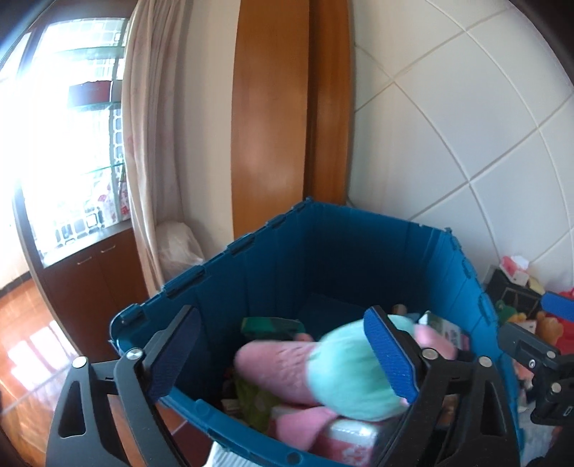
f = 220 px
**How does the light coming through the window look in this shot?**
It is very bright, with the left part of the window washed out to white.

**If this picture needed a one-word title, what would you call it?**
Toys

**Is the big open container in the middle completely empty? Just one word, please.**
No

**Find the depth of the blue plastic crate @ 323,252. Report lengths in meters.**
0.622

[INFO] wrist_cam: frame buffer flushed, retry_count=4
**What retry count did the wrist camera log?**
4 retries

